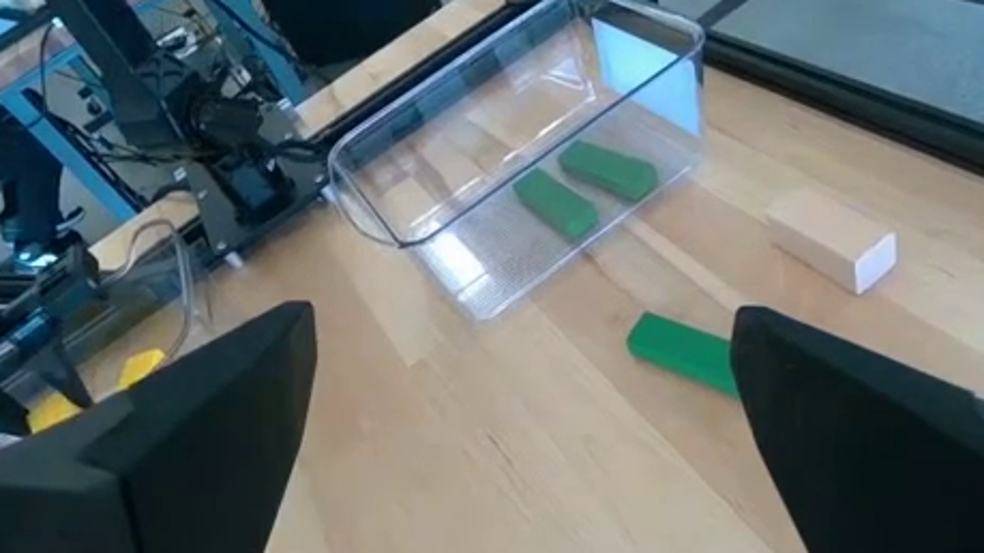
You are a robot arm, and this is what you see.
<question>Sweeping your eyes across from the left edge, would the pale tan wooden block at (826,232) be seen after or before the midpoint?</question>
<answer>after</answer>
<question>If the green block at (562,208) tows the pale tan wooden block at (826,232) behind it, which way is the pair heading in the image, right or left?</question>
<answer>left</answer>
